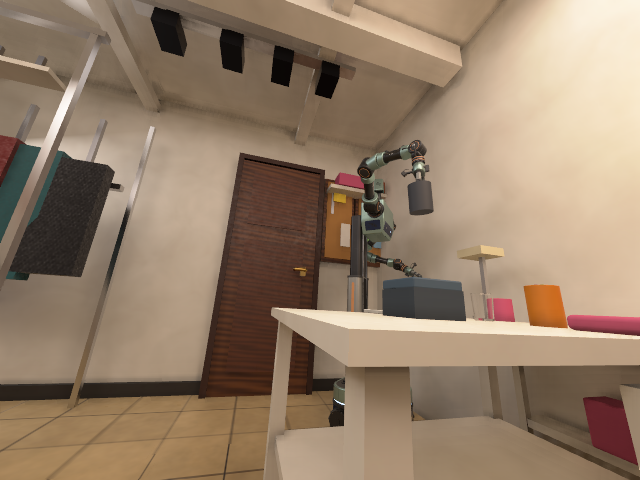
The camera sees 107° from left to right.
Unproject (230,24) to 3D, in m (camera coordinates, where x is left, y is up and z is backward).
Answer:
(0.655, 1.576, -1.744)

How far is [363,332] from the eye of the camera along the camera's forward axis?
0.210m

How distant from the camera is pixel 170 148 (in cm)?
235.3

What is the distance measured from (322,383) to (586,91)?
2.529m

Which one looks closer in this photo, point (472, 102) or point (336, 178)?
point (472, 102)

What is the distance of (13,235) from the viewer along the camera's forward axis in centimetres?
104.0

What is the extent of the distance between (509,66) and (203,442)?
2749mm

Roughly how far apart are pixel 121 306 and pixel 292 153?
2149 millimetres

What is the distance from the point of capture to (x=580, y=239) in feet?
3.303

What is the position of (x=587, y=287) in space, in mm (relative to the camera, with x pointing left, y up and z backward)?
(-1085, -193, -967)

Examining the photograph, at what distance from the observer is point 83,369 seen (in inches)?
63.77

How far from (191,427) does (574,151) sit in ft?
8.032

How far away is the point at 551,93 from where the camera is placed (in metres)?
1.184

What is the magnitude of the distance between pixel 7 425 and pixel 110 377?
1.682 ft

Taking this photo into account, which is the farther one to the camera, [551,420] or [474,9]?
[474,9]

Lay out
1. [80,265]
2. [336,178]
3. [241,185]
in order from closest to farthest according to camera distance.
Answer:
[80,265] < [241,185] < [336,178]

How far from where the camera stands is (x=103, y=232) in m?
2.029

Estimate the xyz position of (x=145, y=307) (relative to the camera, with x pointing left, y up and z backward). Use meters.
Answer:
(1.451, -0.561, -1.982)

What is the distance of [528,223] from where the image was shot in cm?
121.0

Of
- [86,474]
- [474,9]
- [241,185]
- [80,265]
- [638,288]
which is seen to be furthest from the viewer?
[241,185]

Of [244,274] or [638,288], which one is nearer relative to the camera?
[638,288]

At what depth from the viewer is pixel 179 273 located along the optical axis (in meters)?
2.110

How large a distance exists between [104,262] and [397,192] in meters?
2.711
